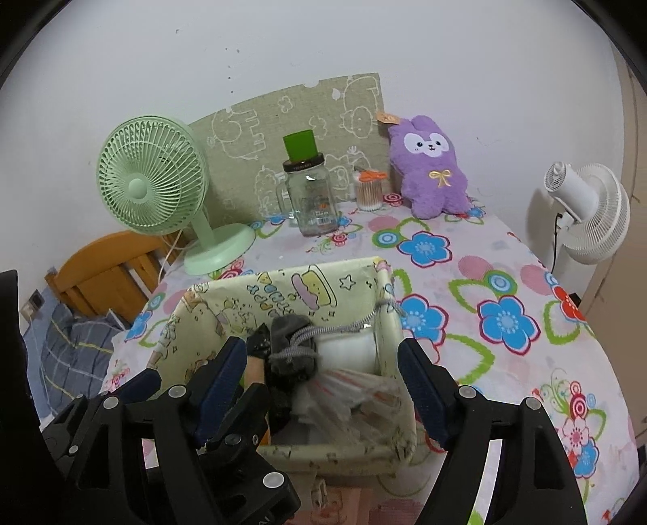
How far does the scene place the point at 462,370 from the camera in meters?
0.199

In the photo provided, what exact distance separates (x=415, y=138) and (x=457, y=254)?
0.242 metres

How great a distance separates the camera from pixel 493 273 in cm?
28.0

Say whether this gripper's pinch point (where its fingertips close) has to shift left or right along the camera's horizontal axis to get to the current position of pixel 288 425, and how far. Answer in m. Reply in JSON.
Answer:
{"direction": "left", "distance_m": 0.031}

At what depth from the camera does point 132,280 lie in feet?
2.256

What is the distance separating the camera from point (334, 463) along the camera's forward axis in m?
0.094

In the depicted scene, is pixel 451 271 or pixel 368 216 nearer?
pixel 451 271

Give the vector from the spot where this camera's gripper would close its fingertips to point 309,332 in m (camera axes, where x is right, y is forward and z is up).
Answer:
(-0.011, 0.070, -0.009)

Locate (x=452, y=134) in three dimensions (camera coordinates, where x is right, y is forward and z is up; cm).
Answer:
(30.1, 44.6, 32.8)

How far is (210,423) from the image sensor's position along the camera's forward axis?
70mm

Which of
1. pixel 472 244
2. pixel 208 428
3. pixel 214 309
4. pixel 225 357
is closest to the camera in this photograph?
pixel 208 428

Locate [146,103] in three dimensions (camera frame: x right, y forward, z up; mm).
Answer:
(-414, 369, 412)

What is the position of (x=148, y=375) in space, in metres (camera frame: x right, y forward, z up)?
(-0.127, 0.139, -0.072)

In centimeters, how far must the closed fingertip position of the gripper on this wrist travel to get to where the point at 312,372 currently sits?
7.6

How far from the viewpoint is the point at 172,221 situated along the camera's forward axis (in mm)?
358

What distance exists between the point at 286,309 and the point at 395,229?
266 millimetres

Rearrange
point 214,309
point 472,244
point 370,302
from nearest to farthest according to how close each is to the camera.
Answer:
point 370,302
point 214,309
point 472,244

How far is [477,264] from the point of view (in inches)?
11.82

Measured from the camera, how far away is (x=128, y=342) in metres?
0.338

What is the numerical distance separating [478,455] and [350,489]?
0.150 m

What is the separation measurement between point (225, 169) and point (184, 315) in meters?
0.416

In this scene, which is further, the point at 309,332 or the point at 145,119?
the point at 145,119

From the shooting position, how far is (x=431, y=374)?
0.271ft

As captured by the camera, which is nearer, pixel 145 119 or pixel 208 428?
pixel 208 428

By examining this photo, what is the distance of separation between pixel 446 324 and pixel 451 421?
0.206 metres

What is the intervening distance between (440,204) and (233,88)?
1.566 feet

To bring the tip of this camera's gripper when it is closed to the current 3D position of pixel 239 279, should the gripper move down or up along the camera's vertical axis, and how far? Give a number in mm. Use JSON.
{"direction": "up", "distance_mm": 34}
